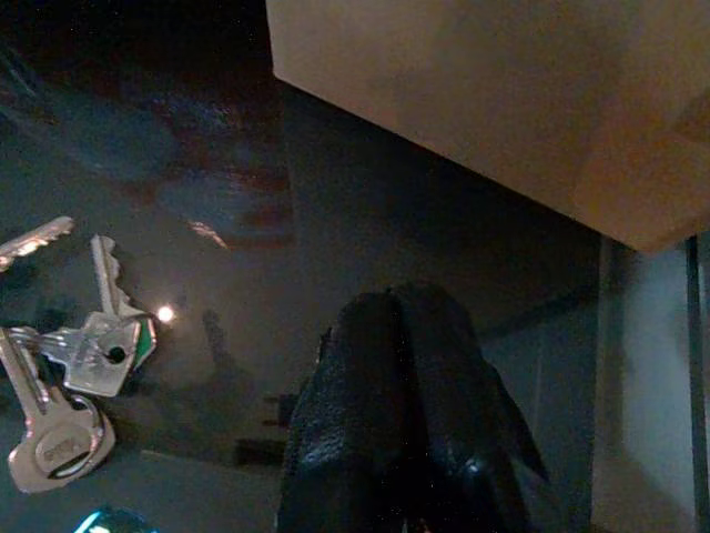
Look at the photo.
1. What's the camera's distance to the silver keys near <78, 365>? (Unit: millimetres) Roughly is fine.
142 mm
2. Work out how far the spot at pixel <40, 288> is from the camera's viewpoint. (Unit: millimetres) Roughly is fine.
152 mm
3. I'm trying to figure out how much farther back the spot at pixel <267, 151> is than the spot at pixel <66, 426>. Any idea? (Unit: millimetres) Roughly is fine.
41 mm
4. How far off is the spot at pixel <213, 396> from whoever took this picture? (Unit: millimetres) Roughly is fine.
150 mm
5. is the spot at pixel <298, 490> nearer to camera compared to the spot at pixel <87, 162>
yep
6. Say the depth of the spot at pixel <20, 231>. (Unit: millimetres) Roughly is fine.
156 mm
